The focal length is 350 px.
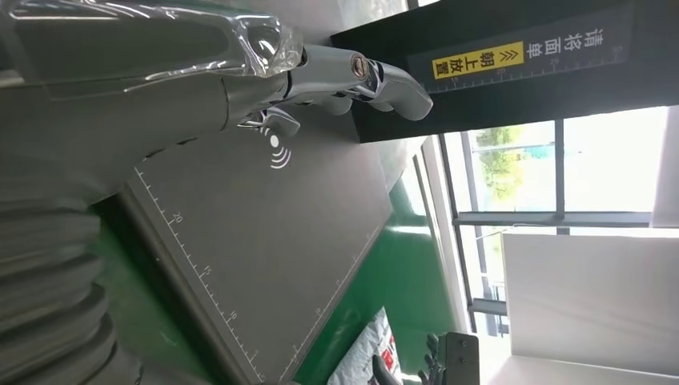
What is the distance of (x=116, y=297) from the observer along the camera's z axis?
232mm

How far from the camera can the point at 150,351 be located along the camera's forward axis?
25.0 cm
